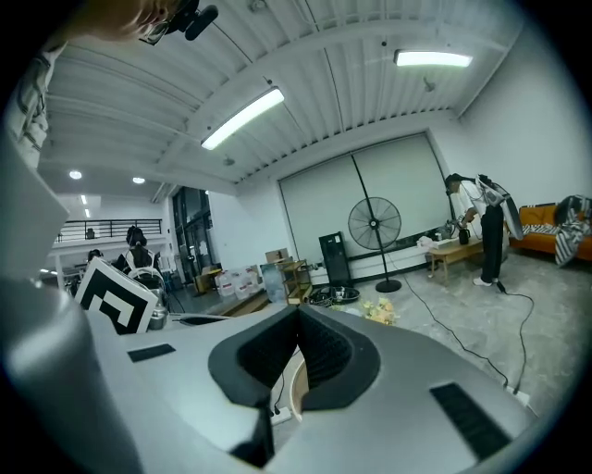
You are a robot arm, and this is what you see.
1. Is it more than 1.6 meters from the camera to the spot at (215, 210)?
Yep
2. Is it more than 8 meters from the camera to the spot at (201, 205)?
Nope
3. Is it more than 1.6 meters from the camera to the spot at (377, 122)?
Yep
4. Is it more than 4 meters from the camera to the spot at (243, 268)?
Nope
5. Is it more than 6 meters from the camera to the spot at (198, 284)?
Nope
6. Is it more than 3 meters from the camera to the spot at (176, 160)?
Nope
